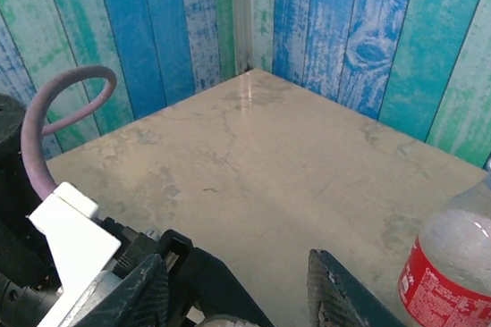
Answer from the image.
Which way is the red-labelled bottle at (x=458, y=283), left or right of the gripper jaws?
right
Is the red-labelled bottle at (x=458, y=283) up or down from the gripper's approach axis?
down
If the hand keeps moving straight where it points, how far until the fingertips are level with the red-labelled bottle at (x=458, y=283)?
87 millimeters
